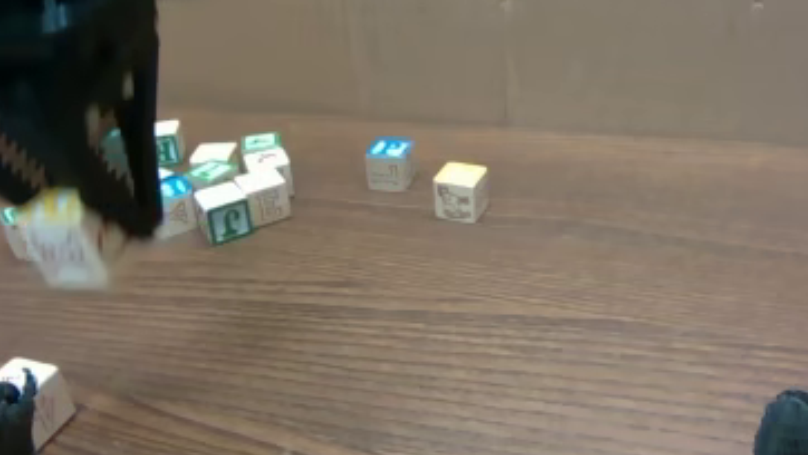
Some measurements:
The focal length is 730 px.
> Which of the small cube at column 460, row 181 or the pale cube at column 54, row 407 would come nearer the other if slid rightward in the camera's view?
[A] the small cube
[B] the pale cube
[B]
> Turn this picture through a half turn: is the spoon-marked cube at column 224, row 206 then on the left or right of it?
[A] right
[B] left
[A]
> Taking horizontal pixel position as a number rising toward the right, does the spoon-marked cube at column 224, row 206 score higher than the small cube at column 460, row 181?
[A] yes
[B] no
[B]
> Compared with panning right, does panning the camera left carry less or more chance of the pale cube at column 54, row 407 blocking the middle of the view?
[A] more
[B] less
[A]
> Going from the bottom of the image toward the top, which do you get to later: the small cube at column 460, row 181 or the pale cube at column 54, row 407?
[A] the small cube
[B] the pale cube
[A]
